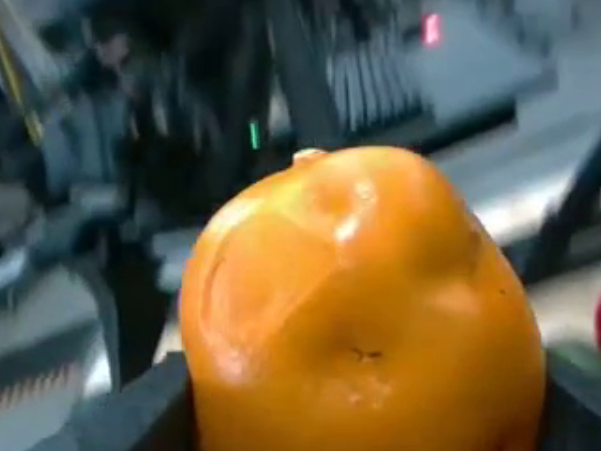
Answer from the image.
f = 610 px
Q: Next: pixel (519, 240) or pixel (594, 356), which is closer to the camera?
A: pixel (594, 356)
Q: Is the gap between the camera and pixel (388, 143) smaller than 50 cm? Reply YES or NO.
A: NO
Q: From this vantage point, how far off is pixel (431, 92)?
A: 93.2 cm
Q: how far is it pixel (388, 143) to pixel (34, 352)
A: 288.5 cm
